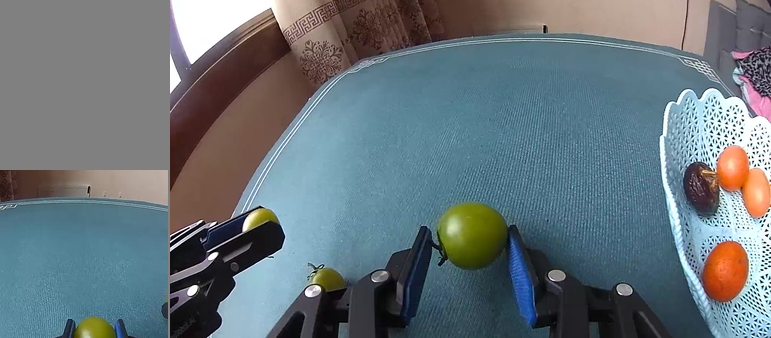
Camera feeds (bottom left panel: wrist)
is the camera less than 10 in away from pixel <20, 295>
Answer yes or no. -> Yes
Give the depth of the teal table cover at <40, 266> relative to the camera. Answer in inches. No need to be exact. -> 10
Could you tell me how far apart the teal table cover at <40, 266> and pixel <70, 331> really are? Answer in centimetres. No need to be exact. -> 16
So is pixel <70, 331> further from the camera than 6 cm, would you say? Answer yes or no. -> Yes
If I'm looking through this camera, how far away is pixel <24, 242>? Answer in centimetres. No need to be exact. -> 29
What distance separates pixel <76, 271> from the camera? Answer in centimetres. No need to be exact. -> 25
